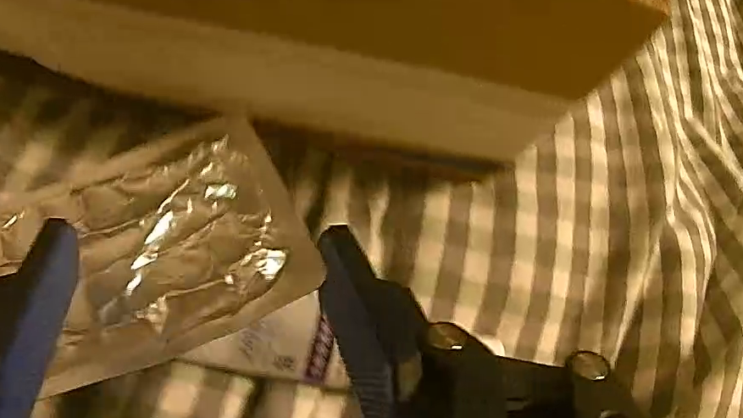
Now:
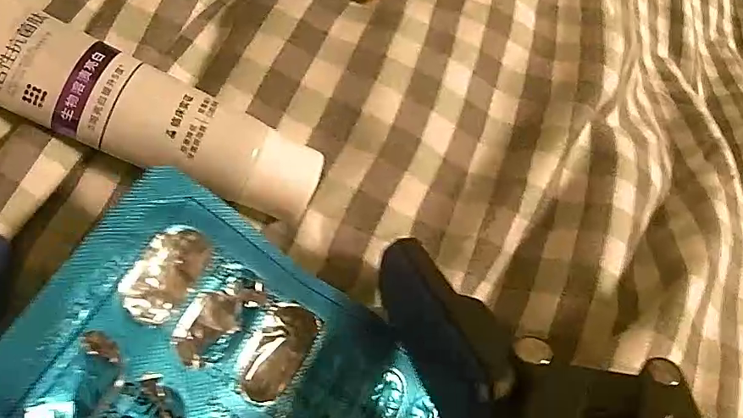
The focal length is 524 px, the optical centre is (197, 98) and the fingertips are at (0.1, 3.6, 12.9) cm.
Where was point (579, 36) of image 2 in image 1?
[640, 157]
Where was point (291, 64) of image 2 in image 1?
[452, 261]
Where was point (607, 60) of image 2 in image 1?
[665, 175]
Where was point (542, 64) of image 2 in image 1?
[619, 194]
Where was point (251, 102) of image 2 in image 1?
[431, 301]
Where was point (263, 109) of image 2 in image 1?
[441, 305]
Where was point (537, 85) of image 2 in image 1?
[619, 214]
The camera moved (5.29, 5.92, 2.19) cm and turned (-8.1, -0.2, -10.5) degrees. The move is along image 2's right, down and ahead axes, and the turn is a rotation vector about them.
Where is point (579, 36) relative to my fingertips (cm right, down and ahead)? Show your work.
Same point in image 1: (640, 157)
Lens distortion: too large to triangulate
Depth: about 14.8 cm
Right of the camera: about 13.4 cm
Down from the camera: about -2.2 cm
From the fingertips = (right, down, depth) - fingertips = (13.4, -2.2, 14.8) - (0.1, 3.6, 12.9) = (13.3, -5.8, 1.9) cm
Would the fingertips close on that exact spot? no
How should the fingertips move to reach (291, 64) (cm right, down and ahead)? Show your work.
Same point in image 1: (452, 261)
Lens distortion: too large to triangulate
Depth: about 14.7 cm
Right of the camera = (x - centre x) * depth / focal length = (291 - 197) * 14.7 / 524 = 2.6 cm
Down from the camera = (y - centre y) * depth / focal length = (64 - 98) * 14.7 / 524 = -1.0 cm
From the fingertips = (right, down, depth) - fingertips = (2.6, -1.0, 14.7) - (0.1, 3.6, 12.9) = (2.5, -4.6, 1.8) cm
Would the fingertips close on that exact spot? no
